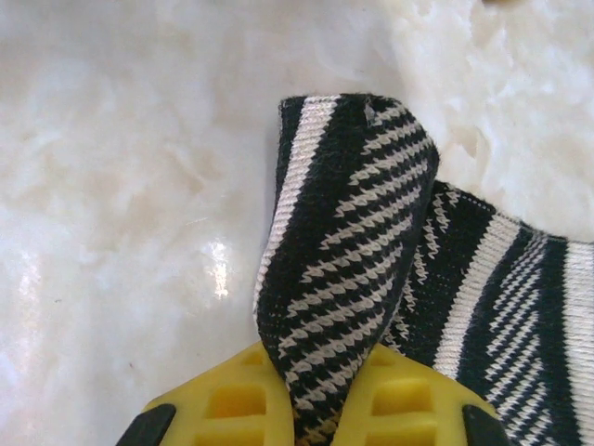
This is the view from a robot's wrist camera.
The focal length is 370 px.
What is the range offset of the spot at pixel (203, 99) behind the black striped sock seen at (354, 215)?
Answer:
0.050 meters
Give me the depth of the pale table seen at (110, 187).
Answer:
0.113 meters
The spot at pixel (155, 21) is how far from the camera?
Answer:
0.132 meters
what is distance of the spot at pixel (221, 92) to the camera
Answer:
0.129 meters
